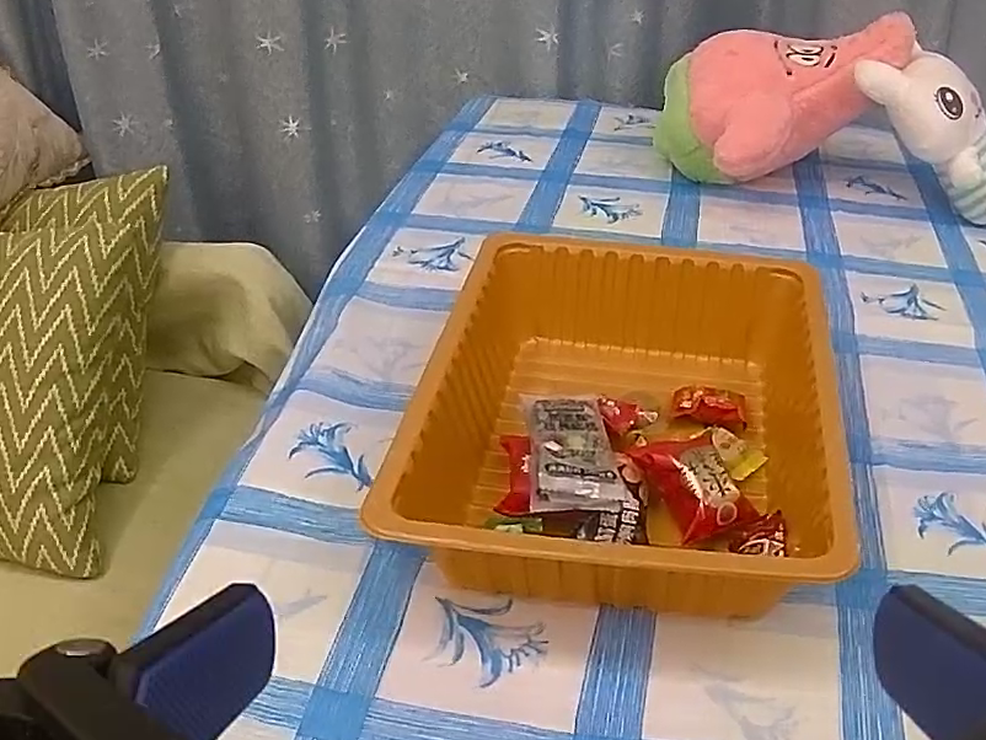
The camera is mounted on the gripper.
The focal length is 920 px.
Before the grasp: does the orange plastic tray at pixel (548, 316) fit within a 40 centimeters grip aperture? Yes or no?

yes

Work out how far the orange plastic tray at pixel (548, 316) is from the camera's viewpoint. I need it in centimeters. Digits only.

60.3

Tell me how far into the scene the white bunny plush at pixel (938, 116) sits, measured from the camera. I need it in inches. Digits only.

27.9

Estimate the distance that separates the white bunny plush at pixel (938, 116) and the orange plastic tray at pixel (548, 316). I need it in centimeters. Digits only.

38.3

